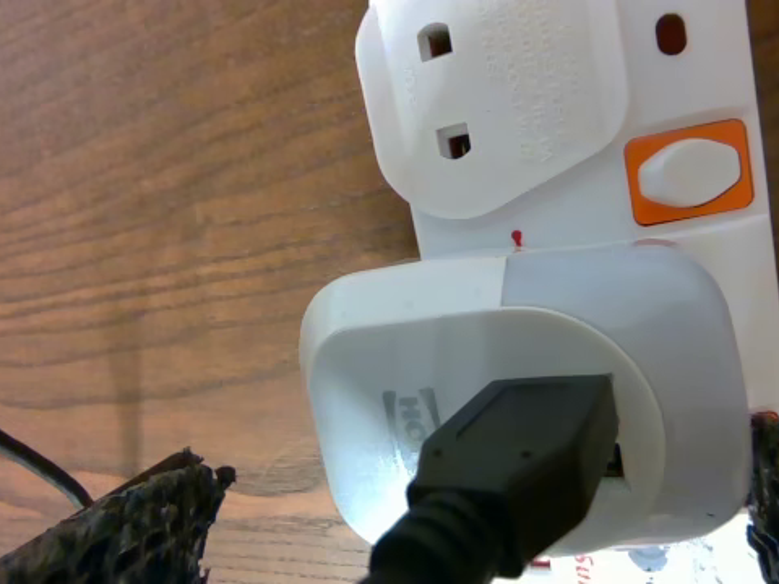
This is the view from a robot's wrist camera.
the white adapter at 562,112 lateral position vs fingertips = right 19 millimetres
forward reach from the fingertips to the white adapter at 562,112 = 23 millimetres
